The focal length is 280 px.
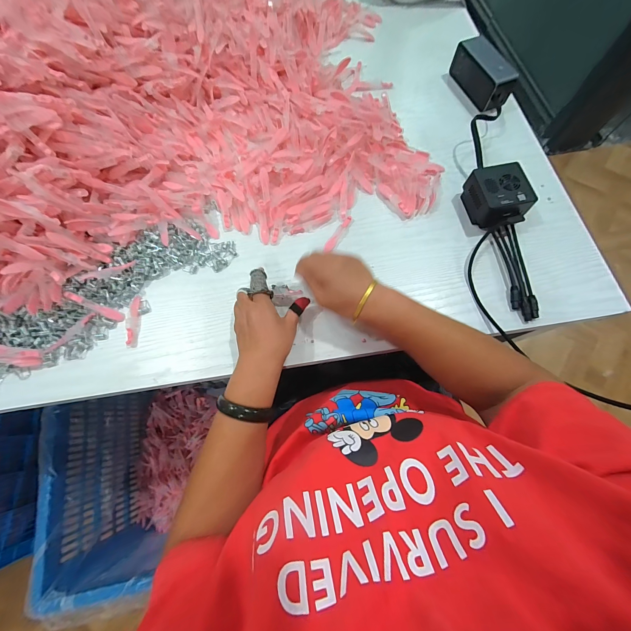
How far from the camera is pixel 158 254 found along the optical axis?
1.441ft

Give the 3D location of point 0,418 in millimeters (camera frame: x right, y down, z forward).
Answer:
(-1000, 329, 878)

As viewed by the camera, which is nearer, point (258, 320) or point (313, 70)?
point (258, 320)

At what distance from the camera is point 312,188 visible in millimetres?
460

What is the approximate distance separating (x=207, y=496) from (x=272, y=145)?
0.512 m

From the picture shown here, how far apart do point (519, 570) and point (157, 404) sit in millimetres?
1113

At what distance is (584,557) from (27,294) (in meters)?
0.620

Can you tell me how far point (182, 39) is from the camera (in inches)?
20.17

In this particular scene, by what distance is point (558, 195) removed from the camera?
0.450 meters

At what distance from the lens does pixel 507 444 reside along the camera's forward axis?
9.39 inches

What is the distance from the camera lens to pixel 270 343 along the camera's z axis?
13.49 inches

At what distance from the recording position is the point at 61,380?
0.409 meters

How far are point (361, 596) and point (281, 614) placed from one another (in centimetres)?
5.0

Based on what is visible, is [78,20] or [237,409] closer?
[237,409]

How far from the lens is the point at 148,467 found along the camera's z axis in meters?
0.898

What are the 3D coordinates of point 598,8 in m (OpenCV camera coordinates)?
(1.087, -1.177, 1.062)

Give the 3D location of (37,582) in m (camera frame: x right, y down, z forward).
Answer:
(-0.596, 0.572, 0.593)

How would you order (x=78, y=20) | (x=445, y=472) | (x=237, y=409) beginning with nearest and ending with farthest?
(x=445, y=472)
(x=237, y=409)
(x=78, y=20)

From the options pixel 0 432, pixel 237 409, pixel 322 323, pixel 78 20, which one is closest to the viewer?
pixel 237 409

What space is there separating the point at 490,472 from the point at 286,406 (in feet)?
1.101

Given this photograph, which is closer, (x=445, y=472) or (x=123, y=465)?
(x=445, y=472)

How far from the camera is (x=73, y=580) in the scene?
619 mm

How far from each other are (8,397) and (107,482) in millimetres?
567
